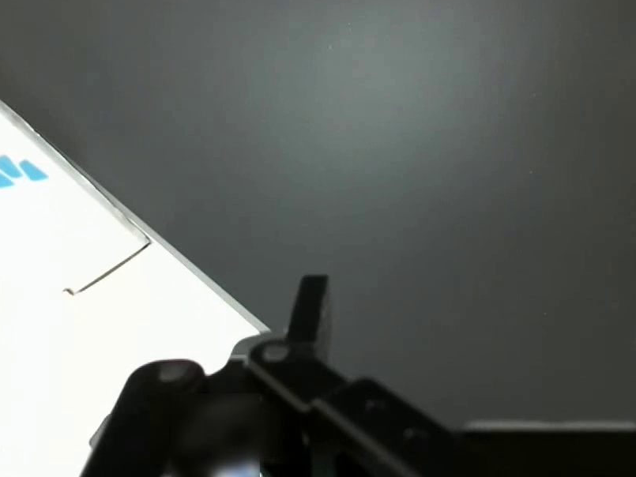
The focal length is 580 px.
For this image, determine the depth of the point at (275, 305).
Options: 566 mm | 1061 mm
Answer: 566 mm
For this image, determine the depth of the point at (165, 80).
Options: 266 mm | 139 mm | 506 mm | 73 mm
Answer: 506 mm
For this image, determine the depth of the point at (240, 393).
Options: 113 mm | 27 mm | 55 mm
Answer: 113 mm
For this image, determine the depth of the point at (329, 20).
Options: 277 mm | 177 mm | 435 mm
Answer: 435 mm
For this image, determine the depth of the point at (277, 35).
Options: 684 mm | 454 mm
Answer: 454 mm
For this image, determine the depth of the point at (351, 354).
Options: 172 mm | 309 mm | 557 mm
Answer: 557 mm
